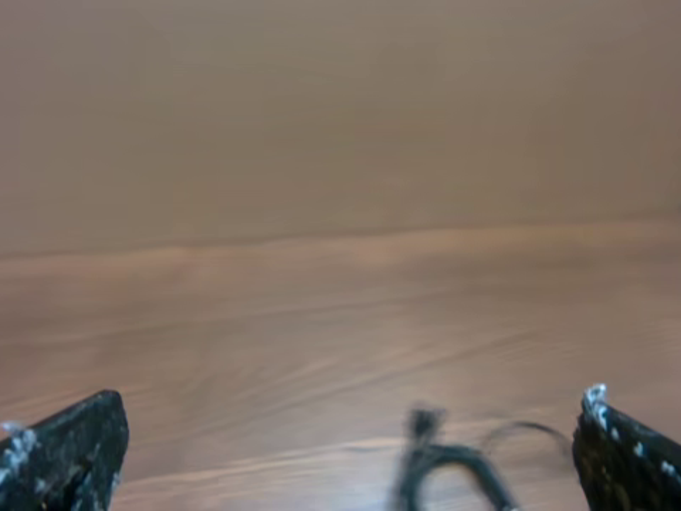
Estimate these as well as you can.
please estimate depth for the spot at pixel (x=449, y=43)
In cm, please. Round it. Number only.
63
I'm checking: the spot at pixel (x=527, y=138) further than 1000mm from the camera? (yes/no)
No
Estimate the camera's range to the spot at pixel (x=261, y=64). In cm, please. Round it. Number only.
60
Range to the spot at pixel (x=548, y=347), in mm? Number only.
673
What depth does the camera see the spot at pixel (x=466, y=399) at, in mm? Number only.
598
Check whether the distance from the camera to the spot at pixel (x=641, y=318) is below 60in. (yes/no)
Yes
